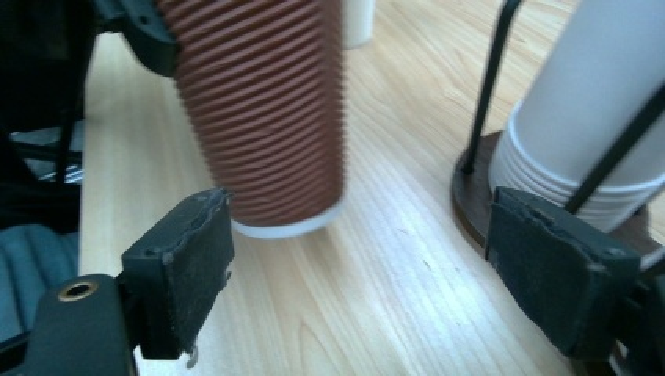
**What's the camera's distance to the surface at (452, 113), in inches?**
Around 10.7 inches.

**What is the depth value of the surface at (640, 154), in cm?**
I'd estimate 13.7 centimeters.

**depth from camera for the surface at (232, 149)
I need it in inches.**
Maybe 5.4 inches.

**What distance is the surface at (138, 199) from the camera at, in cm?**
Looks like 26.0 centimeters.

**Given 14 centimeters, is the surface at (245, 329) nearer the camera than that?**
no

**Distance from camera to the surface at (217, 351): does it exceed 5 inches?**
yes

